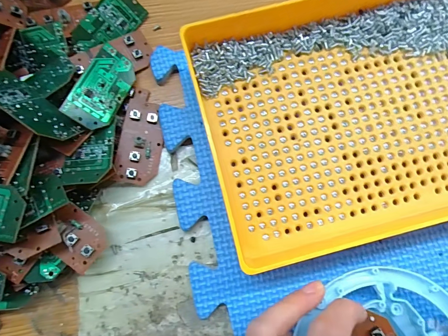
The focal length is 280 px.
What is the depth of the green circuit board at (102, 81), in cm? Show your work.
Edges: (123, 55), (79, 123)
Real size ≈ 5.5 cm
Apparent size = √((123 − 79)² + (123 − 55)²) = 81 px
Distance = focal length × real size / apparent size = 280 × 5.5 / 81 = 19.0 cm
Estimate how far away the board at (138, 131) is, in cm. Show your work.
Edges: (147, 90), (127, 184)
Real size ≈ 6.7 cm
Apparent size = √((147 − 127)² + (184 − 90)²) = 96 px
Distance = focal length × real size / apparent size = 280 × 6.7 / 96 = 19.5 cm
